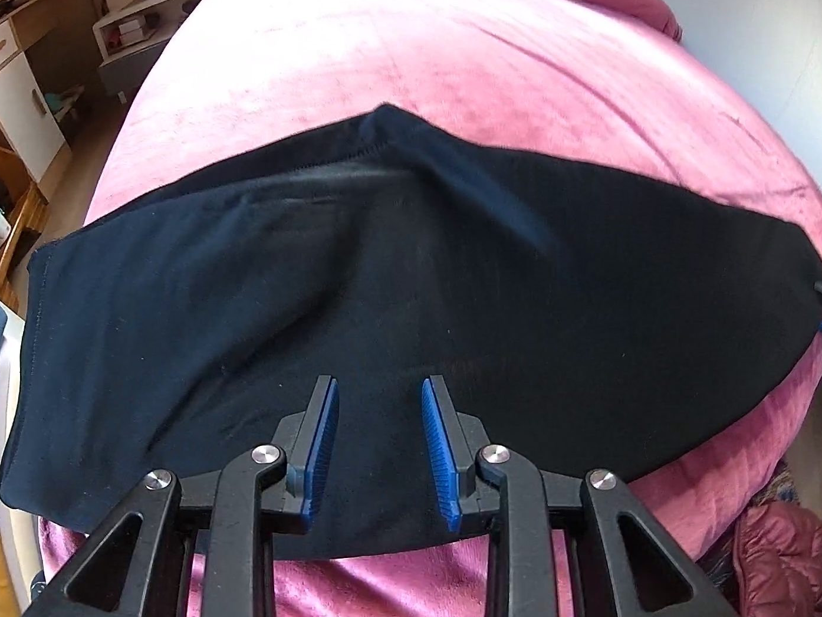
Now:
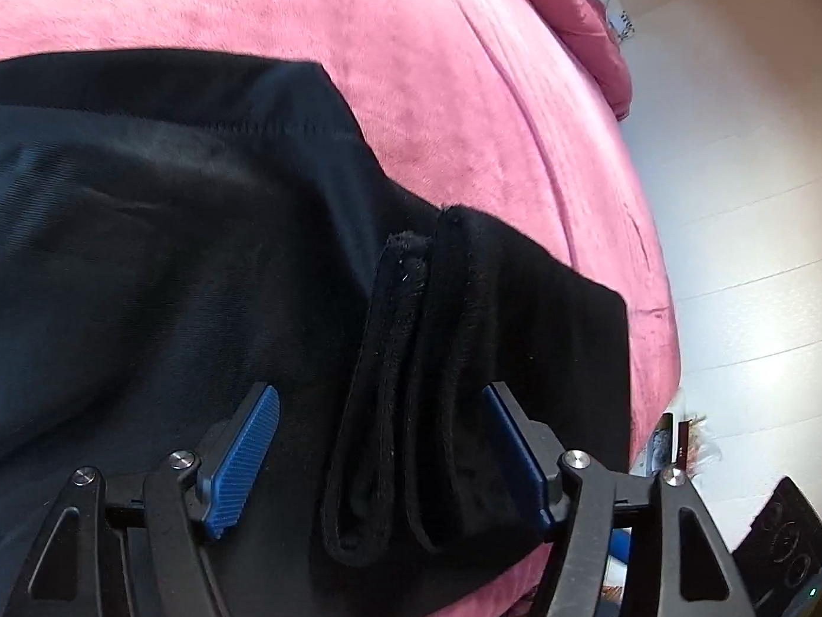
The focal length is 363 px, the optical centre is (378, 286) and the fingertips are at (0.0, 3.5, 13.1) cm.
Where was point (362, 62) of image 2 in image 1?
[423, 97]
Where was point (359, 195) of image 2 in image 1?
[457, 157]
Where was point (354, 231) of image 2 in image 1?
[460, 176]
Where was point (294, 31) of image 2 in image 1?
[368, 99]
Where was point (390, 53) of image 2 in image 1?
[439, 83]
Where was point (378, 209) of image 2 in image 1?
[475, 162]
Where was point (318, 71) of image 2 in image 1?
[392, 107]
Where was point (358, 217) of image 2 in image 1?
[461, 168]
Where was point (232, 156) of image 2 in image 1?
[366, 166]
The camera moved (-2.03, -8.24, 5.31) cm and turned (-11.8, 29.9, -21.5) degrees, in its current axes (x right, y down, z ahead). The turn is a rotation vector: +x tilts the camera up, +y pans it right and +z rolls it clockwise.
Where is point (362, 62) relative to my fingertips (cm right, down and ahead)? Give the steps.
Match in image 1: (423, 97)
Lens distortion: too large to triangulate
Depth by eye ≈ 19.6 cm
Right of the camera ≈ -1.0 cm
Down from the camera ≈ -14.0 cm
From the fingertips = (right, down, depth) − fingertips = (-1.0, -14.0, 19.6) − (0.0, 3.5, 13.1) = (-1.0, -17.5, 6.5) cm
Between the fingers? no
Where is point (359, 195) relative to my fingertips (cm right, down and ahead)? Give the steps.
Match in image 1: (457, 157)
Lens distortion: small
Without the rotation = (457, 157) rotated by (11.8, -29.9, 21.5) degrees = (327, 73)
Disparity in y = 73 − 195 = -122 px
Pixels from centre = 73 − 286 = -213 px
Depth = (focal length × move down − pixels from centre × move ahead) / disparity = (363 × (-8.24) − (-213) × 5.31) / (-122) = (-2991.12 − (-1131.03)) / (-122) = -1860.09 / (-122) = 15.2 cm
Right of the camera = (x − centre x) × depth / focal length = (359 − 378) × 15.2 / 363 = -0.8 cm
Down from the camera = (y − centre y) × depth / focal length = (195 − 286) × 15.2 / 363 = -3.8 cm
From the fingertips = (right, down, depth) − fingertips = (-0.8, -3.8, 15.2) − (0.0, 3.5, 13.1) = (-0.8, -7.3, 2.1) cm
Between the fingers? no
